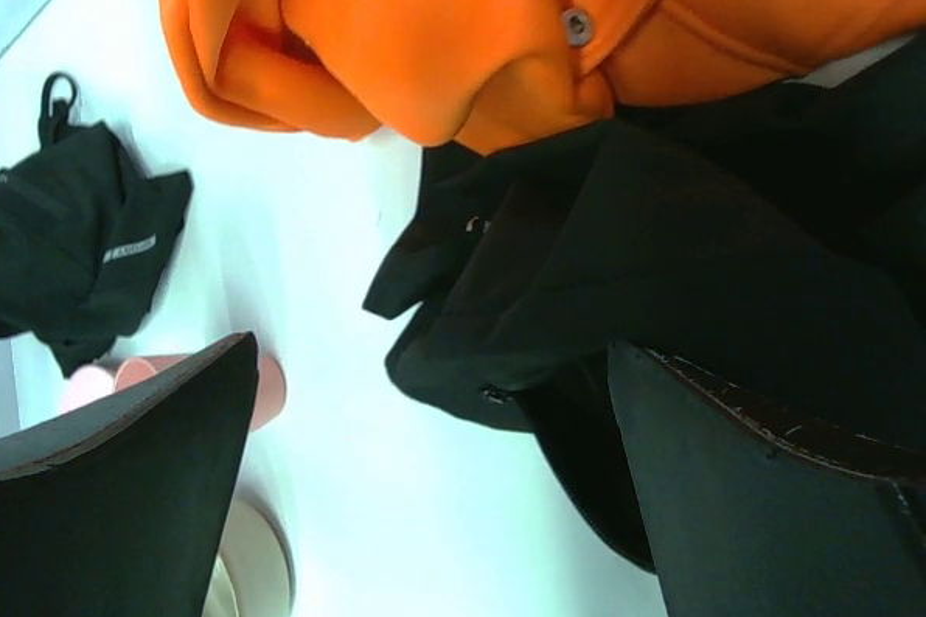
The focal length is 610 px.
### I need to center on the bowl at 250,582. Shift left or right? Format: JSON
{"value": "left"}

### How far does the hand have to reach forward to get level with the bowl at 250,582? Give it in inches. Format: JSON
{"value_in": 0.9}

